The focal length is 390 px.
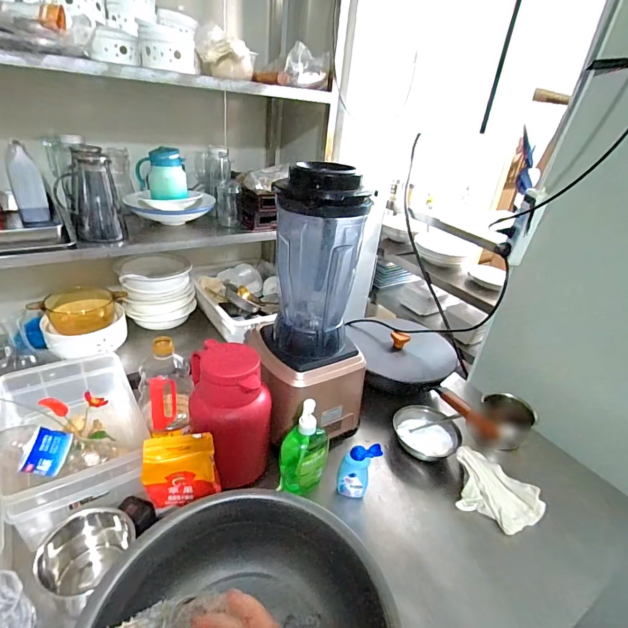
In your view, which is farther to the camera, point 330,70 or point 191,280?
point 191,280

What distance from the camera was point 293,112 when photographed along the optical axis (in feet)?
5.127

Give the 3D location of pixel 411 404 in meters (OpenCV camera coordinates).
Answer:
(0.219, 0.204, 0.868)

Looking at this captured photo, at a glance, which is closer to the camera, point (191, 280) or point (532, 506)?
point (532, 506)

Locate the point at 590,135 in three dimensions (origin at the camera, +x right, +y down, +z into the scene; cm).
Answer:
(53.8, -34.7, 74.9)

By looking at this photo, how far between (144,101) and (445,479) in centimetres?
154.4

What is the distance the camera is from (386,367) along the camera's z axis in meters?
0.961

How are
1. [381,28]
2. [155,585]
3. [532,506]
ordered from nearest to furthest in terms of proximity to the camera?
1. [155,585]
2. [532,506]
3. [381,28]

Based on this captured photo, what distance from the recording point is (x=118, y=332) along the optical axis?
1.377 m

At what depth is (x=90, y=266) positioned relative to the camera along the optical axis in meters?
1.390

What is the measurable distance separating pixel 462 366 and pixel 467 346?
0.084 meters

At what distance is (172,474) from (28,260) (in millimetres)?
802

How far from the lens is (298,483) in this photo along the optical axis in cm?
69.3

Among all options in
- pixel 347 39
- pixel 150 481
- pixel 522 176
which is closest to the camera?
pixel 150 481

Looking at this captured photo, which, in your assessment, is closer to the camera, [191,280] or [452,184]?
[191,280]

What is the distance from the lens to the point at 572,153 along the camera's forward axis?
30.80 inches

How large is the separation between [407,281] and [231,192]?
82.3 cm

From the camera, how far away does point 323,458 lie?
0.685 metres

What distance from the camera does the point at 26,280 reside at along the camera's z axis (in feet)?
4.524

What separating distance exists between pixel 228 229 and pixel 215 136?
1.451 feet

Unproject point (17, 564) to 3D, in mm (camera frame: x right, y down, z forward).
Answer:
(-435, 367, 565)

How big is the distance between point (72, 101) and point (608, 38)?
1.494m

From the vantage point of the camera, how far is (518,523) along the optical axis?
0.699 metres
